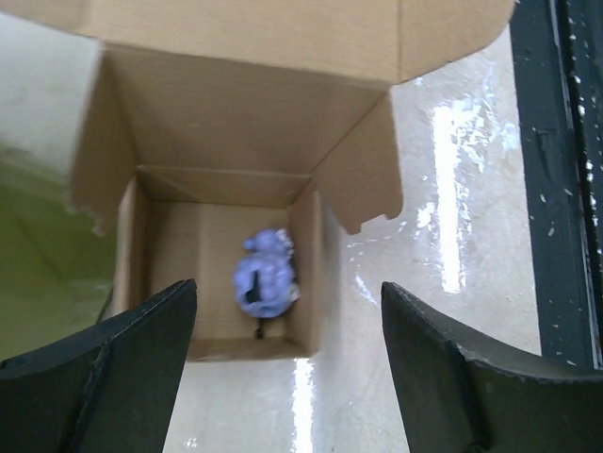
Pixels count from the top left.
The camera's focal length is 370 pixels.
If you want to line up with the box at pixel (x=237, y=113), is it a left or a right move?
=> left
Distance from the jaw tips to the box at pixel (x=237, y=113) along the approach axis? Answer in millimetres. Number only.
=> 58
